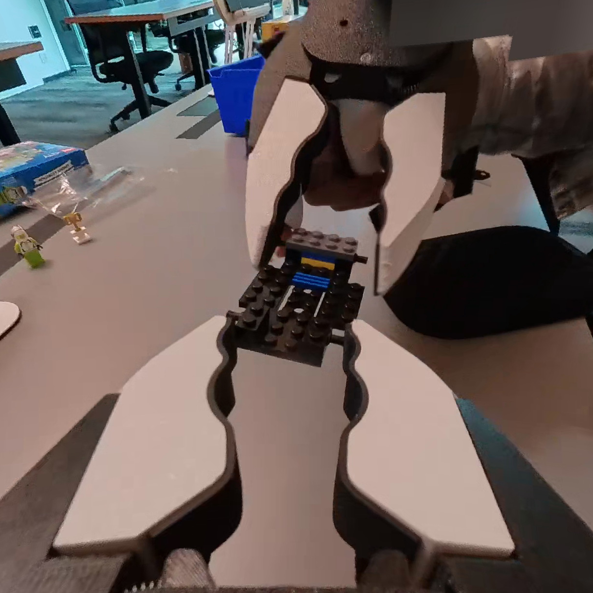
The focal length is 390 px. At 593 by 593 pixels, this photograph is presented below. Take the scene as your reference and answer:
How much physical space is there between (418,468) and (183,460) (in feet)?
0.148

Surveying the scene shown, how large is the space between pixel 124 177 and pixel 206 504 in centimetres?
62.5

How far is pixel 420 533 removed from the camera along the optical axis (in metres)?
0.059

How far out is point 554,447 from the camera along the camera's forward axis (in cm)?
22.7

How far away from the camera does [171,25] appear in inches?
118.46

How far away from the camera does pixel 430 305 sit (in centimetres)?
31.5

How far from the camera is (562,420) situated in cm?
24.2

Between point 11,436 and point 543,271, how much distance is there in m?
0.429

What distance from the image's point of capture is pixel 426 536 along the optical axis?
0.058m

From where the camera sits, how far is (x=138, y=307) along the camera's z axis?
1.202 feet

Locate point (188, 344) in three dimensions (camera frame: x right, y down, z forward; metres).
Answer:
(-0.030, 0.014, 0.108)

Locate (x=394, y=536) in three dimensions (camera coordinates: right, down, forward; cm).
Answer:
(1.6, 4.0, 6.0)

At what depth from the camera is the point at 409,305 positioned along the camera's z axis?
320 millimetres

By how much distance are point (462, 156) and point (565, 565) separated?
0.645ft

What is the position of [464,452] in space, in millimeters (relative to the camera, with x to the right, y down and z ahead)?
(34, 32, 75)

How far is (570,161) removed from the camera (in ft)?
2.591
